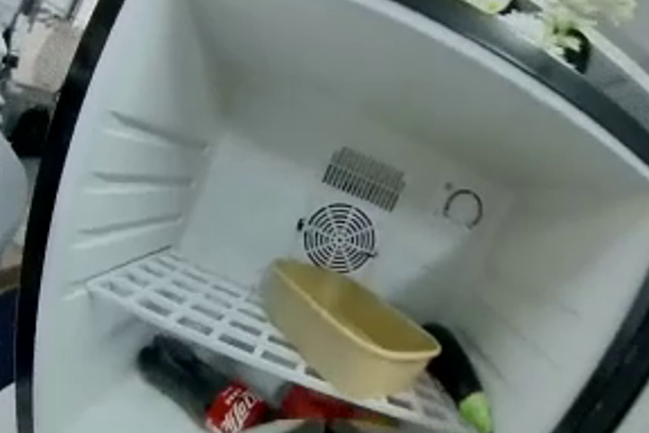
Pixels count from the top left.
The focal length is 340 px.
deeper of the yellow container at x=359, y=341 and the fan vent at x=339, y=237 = The fan vent.
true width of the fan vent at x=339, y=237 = 0.08 m.
